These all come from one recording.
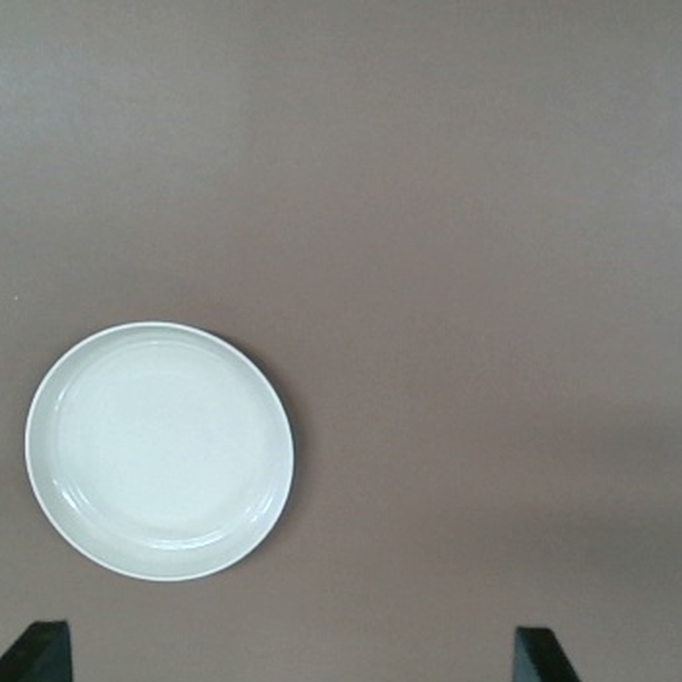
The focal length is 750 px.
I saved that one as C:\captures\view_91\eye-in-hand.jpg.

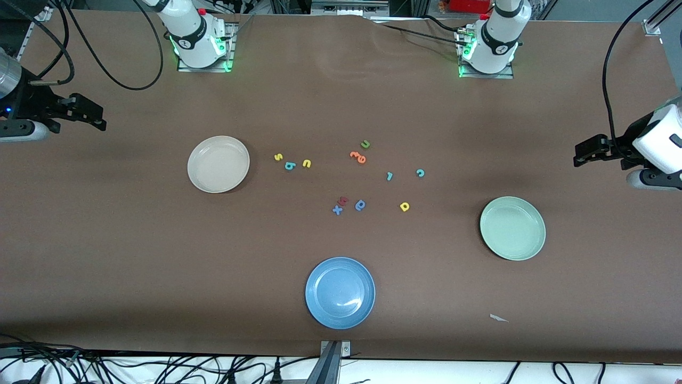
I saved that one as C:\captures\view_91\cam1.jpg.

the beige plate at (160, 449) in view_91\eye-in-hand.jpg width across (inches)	7.9
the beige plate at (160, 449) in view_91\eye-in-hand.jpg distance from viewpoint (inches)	22.7
